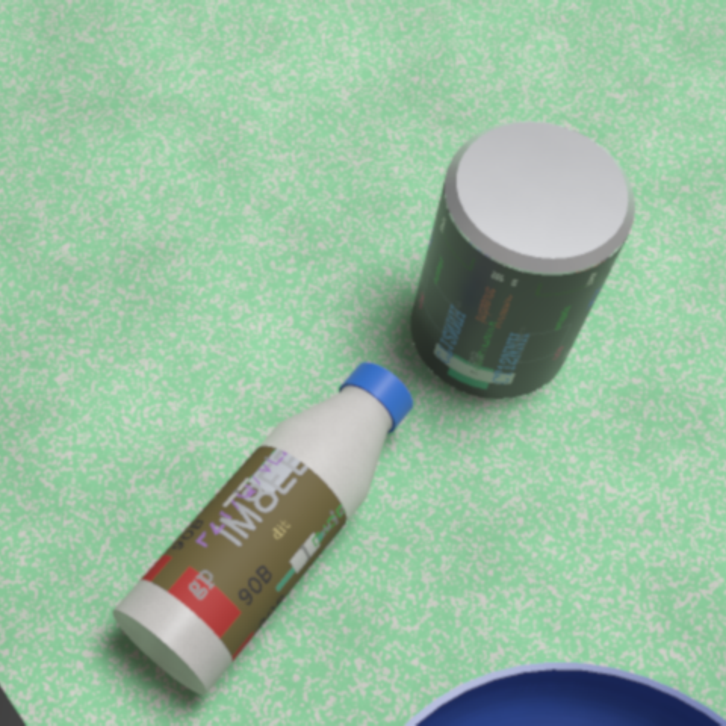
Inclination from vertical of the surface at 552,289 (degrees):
0
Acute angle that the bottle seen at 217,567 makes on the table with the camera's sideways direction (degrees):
54
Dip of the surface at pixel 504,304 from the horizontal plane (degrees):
90
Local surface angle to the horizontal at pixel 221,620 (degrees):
38
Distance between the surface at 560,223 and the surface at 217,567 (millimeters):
184
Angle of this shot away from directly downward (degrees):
30
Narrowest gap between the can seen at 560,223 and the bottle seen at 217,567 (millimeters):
29
